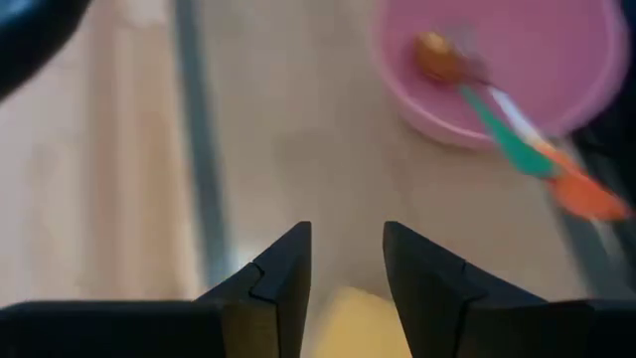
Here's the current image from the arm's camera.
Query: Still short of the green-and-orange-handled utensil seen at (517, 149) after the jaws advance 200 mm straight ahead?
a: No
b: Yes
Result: a
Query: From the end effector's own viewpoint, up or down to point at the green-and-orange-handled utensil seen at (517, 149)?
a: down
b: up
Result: b
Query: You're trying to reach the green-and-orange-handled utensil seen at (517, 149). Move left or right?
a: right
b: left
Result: a
